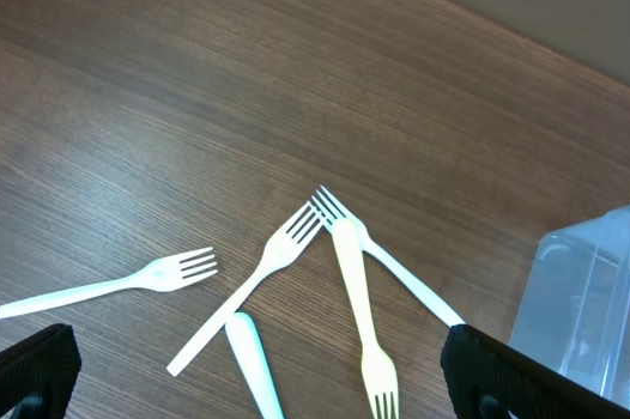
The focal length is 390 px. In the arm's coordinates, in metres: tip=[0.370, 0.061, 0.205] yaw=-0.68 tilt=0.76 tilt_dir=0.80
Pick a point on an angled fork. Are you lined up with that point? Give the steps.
Angled fork: pixel (171, 272)
Going straight down, the gripper lands at: (236, 329)
Gap right in the picture ~ -0.052 m
Gap up in the picture ~ 0.043 m
Picture right, in the arm's axes = (cos(yaw), sin(yaw)) = (cos(-0.68), sin(-0.68)) = (0.778, -0.629)
Picture up, in the arm's axes = (-sin(yaw), cos(yaw)) = (0.629, 0.778)
Move = gap right * picture right + gap up * picture up = -0.052 * (0.778, -0.629) + 0.043 * (0.629, 0.778) = (-0.013, 0.066) m
New position = tip + move = (0.370, 0.061) + (-0.013, 0.066) = (0.357, 0.127) m
Length of the move = sqrt((-0.013)**2 + 0.066**2) = 0.067 m
Lined up (within 0.02 m)? 0.067 >= 0.02, so no
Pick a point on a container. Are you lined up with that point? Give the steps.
Container: pixel (579, 332)
Going straight down, the gripper lands at: (236, 329)
Gap right in the picture ~ 0.231 m
Gap up in the picture ~ 0.001 m
Picture right, in the arm's axes = (cos(yaw), sin(yaw)) = (cos(-0.68), sin(-0.68)) = (0.778, -0.629)
Picture up, in the arm's axes = (-sin(yaw), cos(yaw)) = (0.629, 0.778)
Move = gap right * picture right + gap up * picture up = 0.231 * (0.778, -0.629) + 0.001 * (0.629, 0.778) = (0.180, -0.145) m
New position = tip + move = (0.370, 0.061) + (0.180, -0.145) = (0.550, -0.084) m
Length of the move = sqrt(0.180**2 + (-0.145)**2) = 0.231 m
Lined up (within 0.02 m)? 0.231 >= 0.02, so no
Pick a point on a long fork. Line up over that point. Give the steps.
Long fork: pixel (294, 235)
Going straight down, the gripper lands at: (236, 329)
Gap right in the picture ~ 0.046 m
Gap up in the picture ~ 0.077 m
Picture right, in the arm's axes = (cos(yaw), sin(yaw)) = (cos(-0.68), sin(-0.68)) = (0.778, -0.629)
Picture up, in the arm's axes = (-sin(yaw), cos(yaw)) = (0.629, 0.778)
Move = gap right * picture right + gap up * picture up = 0.046 * (0.778, -0.629) + 0.077 * (0.629, 0.778) = (0.084, 0.031) m
New position = tip + move = (0.370, 0.061) + (0.084, 0.031) = (0.454, 0.092) m
Length of the move = sqrt(0.084**2 + 0.031**2) = 0.090 m
Lined up before moving (within 0.02 m)? 0.090 >= 0.02, so no
